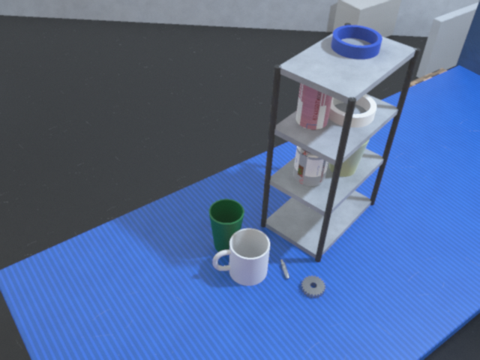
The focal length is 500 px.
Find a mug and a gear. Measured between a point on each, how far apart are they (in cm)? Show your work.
Mug: pixel (247, 248), depth ~ 107.9 cm
Gear: pixel (311, 290), depth ~ 102.0 cm
Offset in the image plane ~ 15.2 cm
Depth offset = 107.9 - 102.0 = 5.9 cm
Straight-line distance = sqrt(offset in the image plane**2 + depth offset**2) = sqrt(15.2**2 + 5.9**2) = 16.3 cm
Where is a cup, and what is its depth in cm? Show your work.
Position in the image: (226, 215)
Edge pixels: (212, 226), (241, 221)
Size in the image = sqrt((241 - 212)**2 + (226 - 221)**2) = 29 px
Real size ~ 6.3 cm
Depth = focal length * real size / size in the image = 500 * 6.3 / 29 = 108.6 cm
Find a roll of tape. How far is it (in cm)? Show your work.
Position in the image: (356, 34)
Edge pixels: (332, 38), (380, 46)
Size in the image = sqrt((380 - 332)**2 + (46 - 38)**2) = 49 px
Real size ~ 8.8 cm
Depth = focal length * real size / size in the image = 500 * 8.8 / 49 = 89.8 cm
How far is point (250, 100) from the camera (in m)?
2.81
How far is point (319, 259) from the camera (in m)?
1.08
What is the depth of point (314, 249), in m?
1.10
